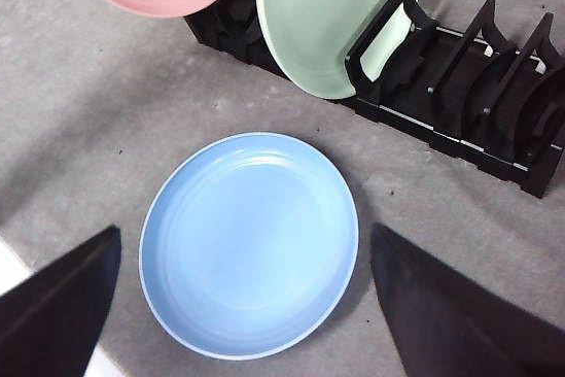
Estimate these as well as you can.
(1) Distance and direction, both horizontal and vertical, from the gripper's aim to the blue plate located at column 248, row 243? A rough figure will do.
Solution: Right: 0 centimetres / down: 17 centimetres
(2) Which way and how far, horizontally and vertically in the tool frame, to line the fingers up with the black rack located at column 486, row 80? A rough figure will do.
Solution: Right: 21 centimetres / down: 4 centimetres
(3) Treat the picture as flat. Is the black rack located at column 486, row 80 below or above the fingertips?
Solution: Above
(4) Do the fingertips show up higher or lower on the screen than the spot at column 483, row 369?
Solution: Higher
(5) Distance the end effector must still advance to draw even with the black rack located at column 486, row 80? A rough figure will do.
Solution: ~29 centimetres
